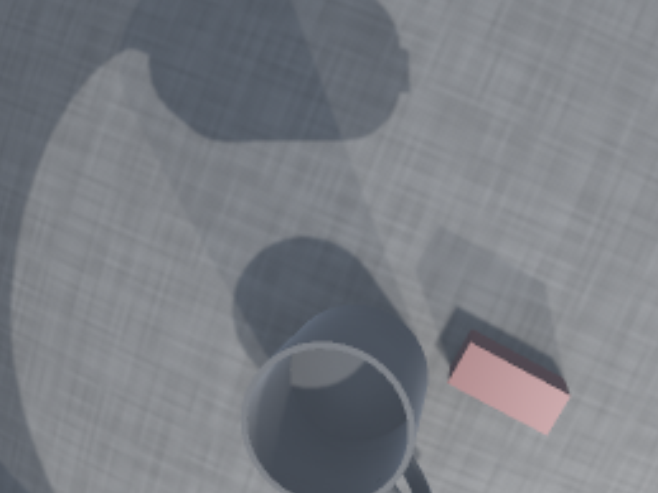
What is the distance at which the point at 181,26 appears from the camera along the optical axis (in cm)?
42.4

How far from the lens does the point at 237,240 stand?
1.411 feet

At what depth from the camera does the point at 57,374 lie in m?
0.461

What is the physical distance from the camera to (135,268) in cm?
44.3

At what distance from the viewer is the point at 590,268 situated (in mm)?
396

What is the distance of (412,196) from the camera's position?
41.0 centimetres
